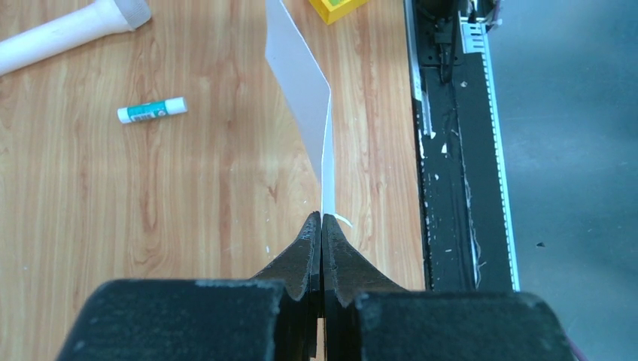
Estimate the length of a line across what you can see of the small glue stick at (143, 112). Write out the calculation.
Actual span ≈ 8.5 cm
Edges: (118, 117), (186, 104)
Apparent span = √((186 − 118)² + (117 − 104)²) = 69 px
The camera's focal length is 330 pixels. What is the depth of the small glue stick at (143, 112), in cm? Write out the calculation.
Distance = focal length × actual span ÷ apparent span = 330 × 8.5 ÷ 69 = 40.7 cm
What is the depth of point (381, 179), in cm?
45.7
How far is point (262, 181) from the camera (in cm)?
43.6
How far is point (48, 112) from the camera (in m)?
0.41
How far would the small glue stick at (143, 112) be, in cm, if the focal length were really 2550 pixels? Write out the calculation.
Distance = focal length × actual span ÷ apparent span = 2550 × 8.5 ÷ 69 = 314.1 cm
